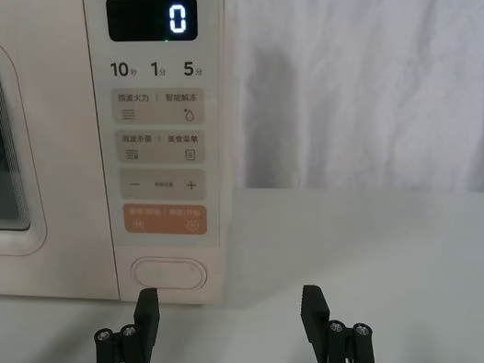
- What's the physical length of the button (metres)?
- roughly 0.058 m
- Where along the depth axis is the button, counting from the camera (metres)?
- roughly 0.275 m
